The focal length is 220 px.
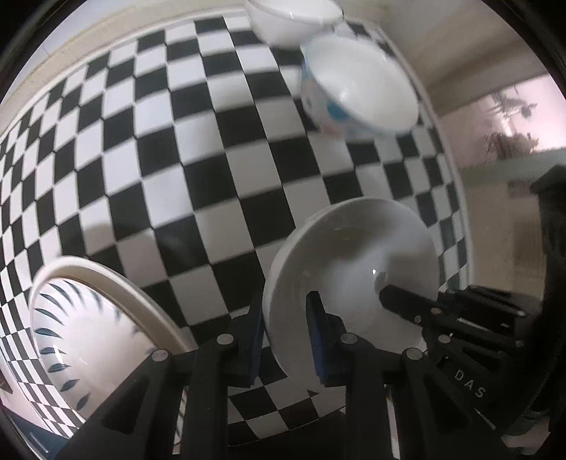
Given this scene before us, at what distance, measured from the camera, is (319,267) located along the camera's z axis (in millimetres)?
146

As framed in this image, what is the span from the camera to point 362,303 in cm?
14.9

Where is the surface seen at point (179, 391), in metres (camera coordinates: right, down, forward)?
(-0.040, 0.058, 0.061)

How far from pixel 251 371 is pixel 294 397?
0.160 meters

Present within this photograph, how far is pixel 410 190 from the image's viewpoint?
0.681ft

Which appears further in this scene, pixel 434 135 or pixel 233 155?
pixel 434 135

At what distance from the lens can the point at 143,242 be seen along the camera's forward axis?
0.148 metres

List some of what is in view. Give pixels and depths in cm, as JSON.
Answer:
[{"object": "black-and-white checkered cloth", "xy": [176, 141], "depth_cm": 15.3}, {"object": "plain white bowl", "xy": [353, 262], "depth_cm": 14.6}]

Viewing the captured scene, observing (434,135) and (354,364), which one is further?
(434,135)

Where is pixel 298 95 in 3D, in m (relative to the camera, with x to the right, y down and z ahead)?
(0.015, -0.137, 0.176)

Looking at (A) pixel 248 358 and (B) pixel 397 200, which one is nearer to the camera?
(A) pixel 248 358

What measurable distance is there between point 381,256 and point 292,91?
0.555 feet

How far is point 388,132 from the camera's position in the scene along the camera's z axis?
0.140 m

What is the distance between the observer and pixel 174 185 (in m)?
0.154

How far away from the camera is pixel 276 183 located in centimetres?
17.3

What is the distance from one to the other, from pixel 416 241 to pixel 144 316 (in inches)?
7.35

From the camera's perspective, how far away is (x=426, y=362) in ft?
0.185

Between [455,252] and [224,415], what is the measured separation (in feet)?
1.039
